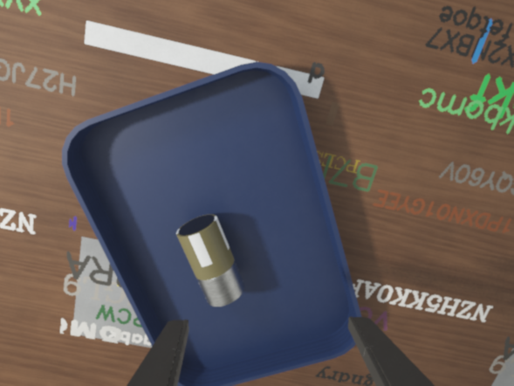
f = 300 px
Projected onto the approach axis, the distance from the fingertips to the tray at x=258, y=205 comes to 8 centimetres.
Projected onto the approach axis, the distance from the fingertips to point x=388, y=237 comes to 8 centimetres.
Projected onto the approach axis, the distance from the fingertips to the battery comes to 5 centimetres.
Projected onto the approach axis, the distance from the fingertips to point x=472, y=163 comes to 8 centimetres.
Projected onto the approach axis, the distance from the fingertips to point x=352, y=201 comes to 8 centimetres.
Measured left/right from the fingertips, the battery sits 3 centimetres to the left.
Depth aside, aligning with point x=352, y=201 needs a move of 6 centimetres to the right and 2 centimetres up.
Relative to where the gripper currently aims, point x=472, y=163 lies 13 centimetres to the right and 5 centimetres up.
